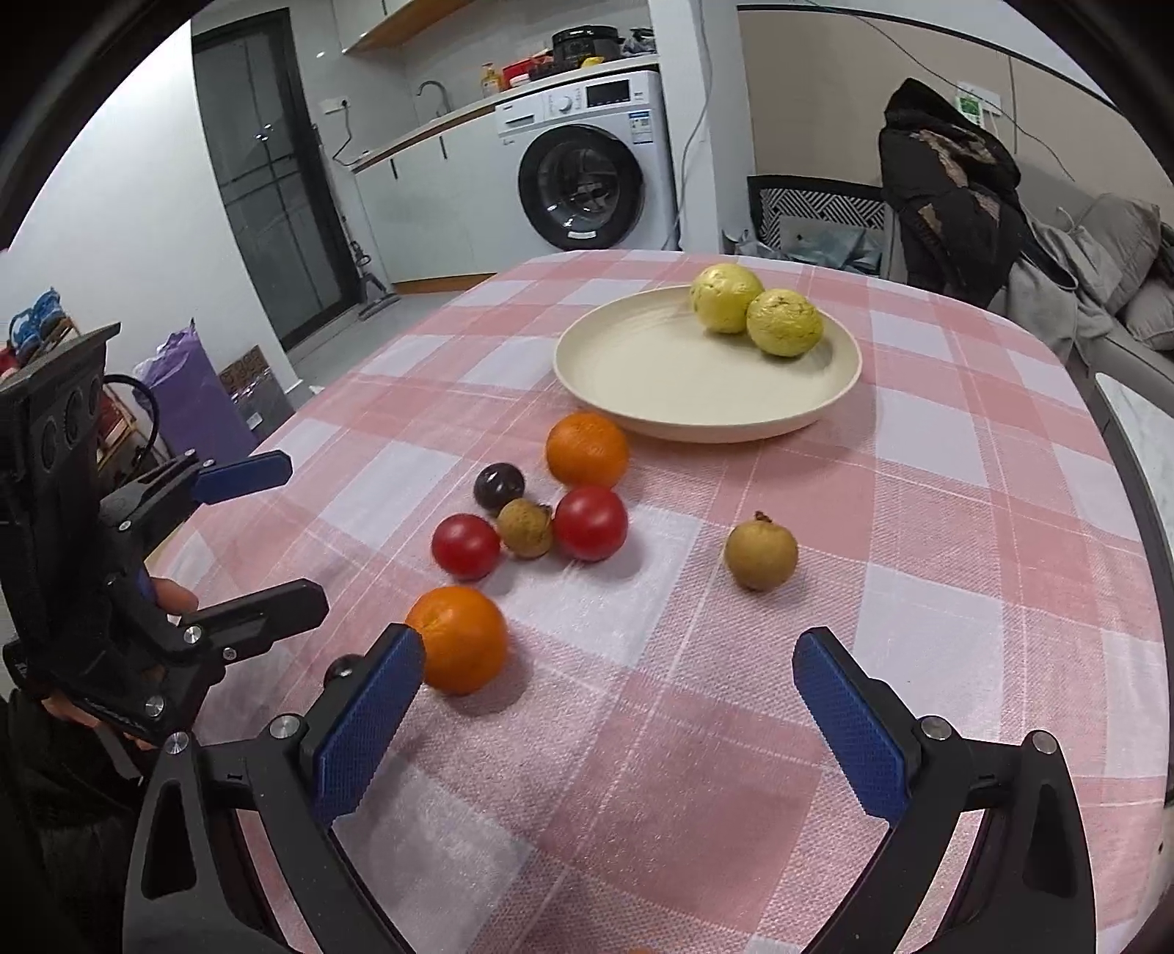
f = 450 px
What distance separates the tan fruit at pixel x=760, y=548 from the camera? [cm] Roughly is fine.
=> Approximately 16 cm.
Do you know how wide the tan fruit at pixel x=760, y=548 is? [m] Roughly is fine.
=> The tan fruit at pixel x=760, y=548: about 0.03 m.
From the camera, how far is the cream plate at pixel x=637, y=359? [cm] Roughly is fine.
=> Roughly 30 cm.
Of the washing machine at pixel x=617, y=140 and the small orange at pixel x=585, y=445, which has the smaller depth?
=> The small orange is closer.
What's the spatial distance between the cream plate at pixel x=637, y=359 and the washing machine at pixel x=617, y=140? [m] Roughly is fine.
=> That's roughly 1.25 m.
